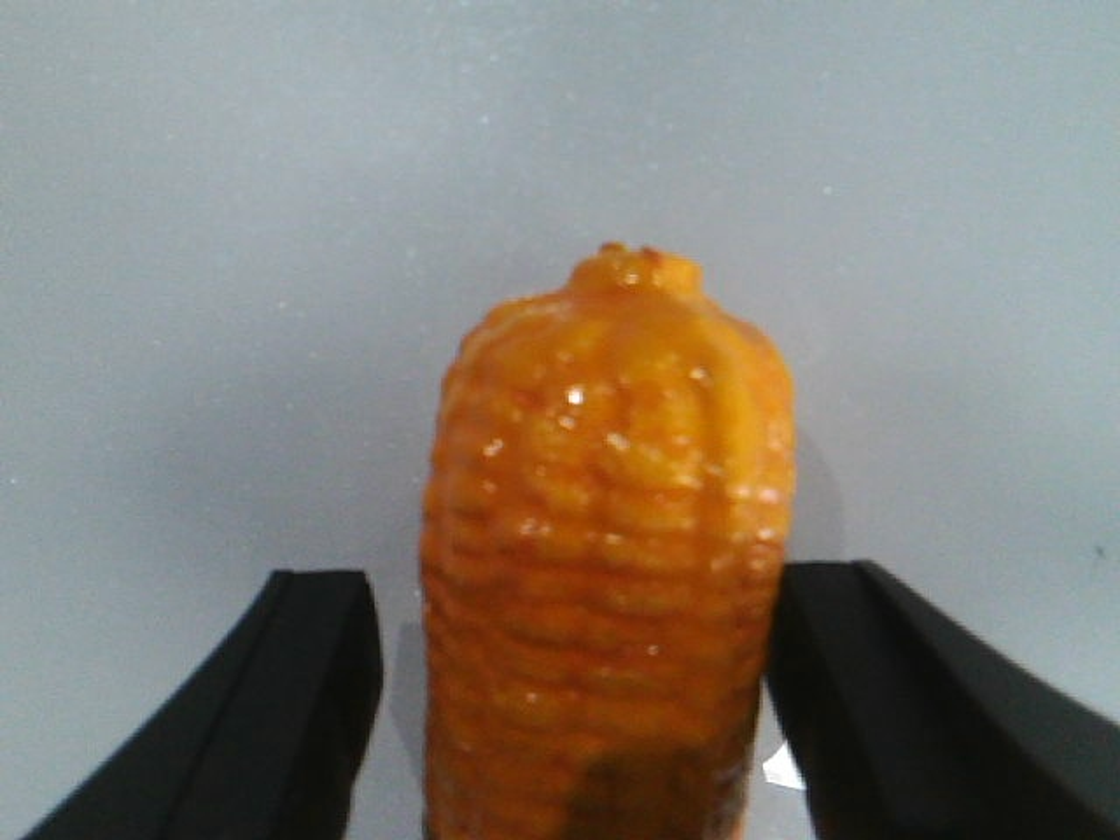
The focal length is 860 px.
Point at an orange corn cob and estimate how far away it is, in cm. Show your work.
Location: (608, 497)
Edge pixels: (422, 542), (783, 542)
Span in the image = 783 − 422 = 361 px
True span ≈ 4.0 cm
Depth = focal length × true span / span in the image = 860 × 4.0 / 361 = 9.5 cm
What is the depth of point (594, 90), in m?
0.130
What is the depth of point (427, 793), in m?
0.104
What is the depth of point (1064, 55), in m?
0.119
